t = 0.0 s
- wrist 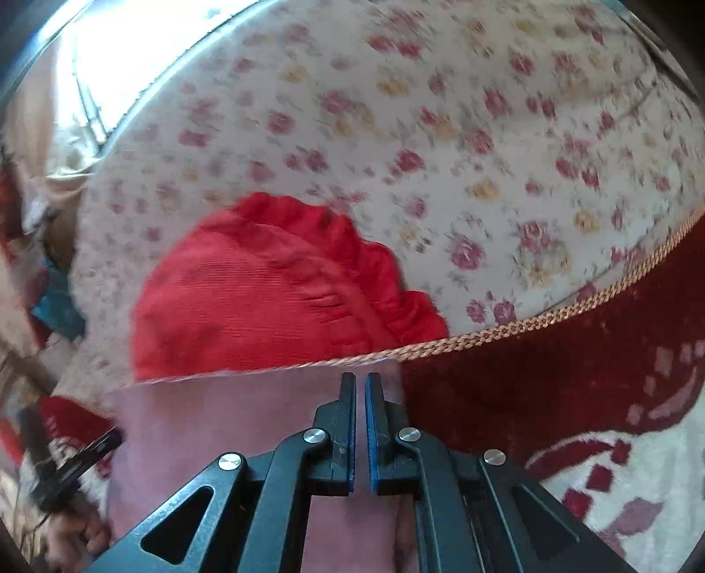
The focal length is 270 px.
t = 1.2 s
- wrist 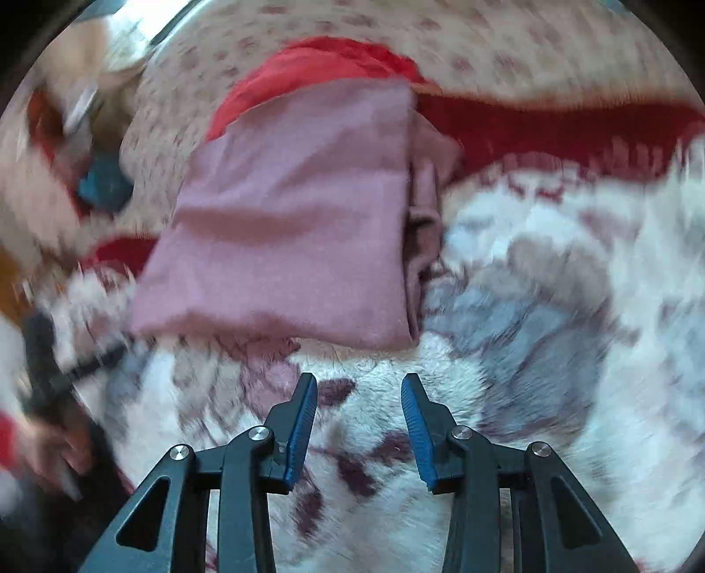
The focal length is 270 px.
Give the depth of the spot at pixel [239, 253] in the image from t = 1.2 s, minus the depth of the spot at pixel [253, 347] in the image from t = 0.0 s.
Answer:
2.0 inches
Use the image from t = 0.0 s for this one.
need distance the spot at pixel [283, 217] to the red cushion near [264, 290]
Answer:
roughly 3.6 inches
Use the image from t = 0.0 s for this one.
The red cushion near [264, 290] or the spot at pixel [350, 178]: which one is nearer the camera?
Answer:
the red cushion near [264, 290]
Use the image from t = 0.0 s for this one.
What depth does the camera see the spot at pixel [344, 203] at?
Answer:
roughly 9.3 inches
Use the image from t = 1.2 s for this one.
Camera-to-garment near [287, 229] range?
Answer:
roughly 8.2 inches
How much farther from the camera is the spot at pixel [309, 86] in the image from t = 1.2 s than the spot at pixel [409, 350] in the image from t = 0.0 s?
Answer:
1.6 inches
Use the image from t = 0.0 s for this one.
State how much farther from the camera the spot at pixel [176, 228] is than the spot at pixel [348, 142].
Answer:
roughly 2.6 inches
